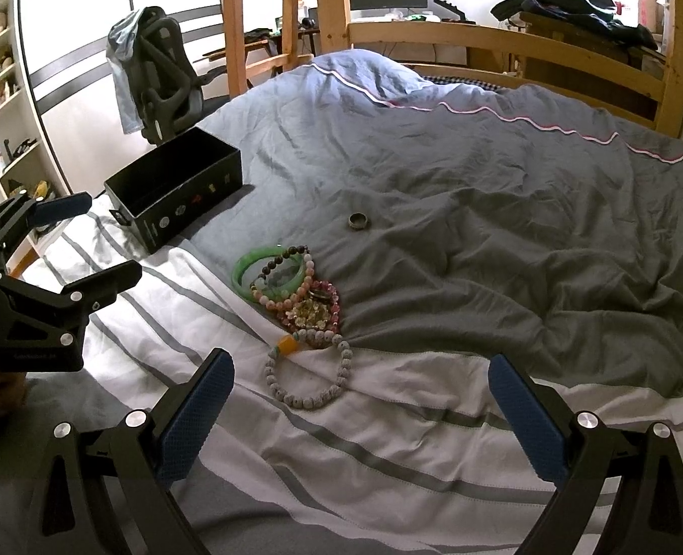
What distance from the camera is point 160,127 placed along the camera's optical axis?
4.085ft

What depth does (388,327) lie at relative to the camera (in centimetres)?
23.5

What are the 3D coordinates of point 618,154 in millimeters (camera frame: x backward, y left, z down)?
(-321, -444, -199)

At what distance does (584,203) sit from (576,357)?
20.0 centimetres

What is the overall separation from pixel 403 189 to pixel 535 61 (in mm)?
767

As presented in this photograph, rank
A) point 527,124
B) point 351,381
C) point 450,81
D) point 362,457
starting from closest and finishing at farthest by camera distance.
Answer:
point 362,457 → point 351,381 → point 527,124 → point 450,81

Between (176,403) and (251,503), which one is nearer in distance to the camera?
(176,403)

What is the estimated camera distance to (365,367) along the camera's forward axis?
0.22 meters

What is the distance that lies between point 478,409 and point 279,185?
0.35 m

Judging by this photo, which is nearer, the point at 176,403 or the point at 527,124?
the point at 176,403

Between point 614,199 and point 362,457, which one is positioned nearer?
point 362,457

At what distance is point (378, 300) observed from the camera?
0.26 meters

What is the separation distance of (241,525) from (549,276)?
0.999 ft

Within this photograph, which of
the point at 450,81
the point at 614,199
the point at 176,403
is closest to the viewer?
the point at 176,403

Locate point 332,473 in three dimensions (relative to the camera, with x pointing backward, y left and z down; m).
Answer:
(-0.171, 0.008, 0.125)

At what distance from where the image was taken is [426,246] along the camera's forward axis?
0.913 ft

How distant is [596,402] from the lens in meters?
0.15

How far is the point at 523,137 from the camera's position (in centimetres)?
40.0

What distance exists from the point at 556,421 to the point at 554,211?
30.2 centimetres

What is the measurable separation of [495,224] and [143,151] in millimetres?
2416

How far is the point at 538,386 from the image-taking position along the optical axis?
0.08m

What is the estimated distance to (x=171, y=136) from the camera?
1297 millimetres

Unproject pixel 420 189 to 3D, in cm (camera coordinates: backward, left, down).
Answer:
(-35.8, -9.6, -10.7)
